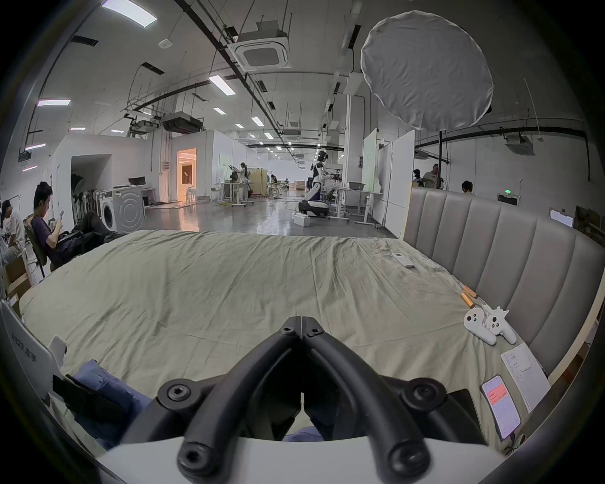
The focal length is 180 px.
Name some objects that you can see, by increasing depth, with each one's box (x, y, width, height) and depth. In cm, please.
- white remote control: [392, 253, 23, 15]; 71.6 cm
- white box: [293, 213, 17, 14]; 321.0 cm
- ceiling air conditioner: [161, 112, 42, 22]; 453.9 cm

